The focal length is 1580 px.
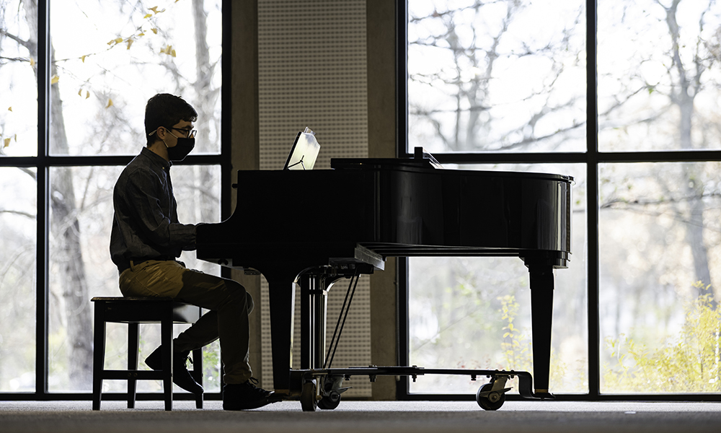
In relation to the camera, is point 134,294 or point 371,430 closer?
point 371,430

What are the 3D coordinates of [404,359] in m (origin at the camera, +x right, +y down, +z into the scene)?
(0.26, 0.83, 9.12)

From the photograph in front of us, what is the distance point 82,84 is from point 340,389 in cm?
347

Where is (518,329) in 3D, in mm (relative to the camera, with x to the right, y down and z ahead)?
(904, 647, 9070)

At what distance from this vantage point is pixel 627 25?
930 cm

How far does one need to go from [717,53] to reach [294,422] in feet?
16.9

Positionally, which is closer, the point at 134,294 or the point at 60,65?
the point at 134,294

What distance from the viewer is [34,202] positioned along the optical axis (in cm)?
955

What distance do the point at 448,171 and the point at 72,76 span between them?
4156 mm

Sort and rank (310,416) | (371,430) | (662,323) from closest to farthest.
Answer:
(371,430)
(310,416)
(662,323)

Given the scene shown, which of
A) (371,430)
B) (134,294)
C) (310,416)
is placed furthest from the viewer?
(134,294)

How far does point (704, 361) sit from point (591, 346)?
64 centimetres

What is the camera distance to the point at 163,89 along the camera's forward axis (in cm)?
962

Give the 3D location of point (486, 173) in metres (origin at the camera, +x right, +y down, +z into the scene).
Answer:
(0.50, -0.17, 6.32)

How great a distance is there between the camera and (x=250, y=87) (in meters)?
9.37

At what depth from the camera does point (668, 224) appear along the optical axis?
29.8ft

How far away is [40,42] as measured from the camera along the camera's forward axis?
382 inches

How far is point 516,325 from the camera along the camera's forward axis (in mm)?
9070

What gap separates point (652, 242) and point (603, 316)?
0.51 metres

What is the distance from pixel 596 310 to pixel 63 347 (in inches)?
124

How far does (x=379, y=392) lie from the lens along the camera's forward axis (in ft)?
29.7

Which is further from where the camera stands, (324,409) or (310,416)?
(324,409)

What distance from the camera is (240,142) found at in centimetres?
933
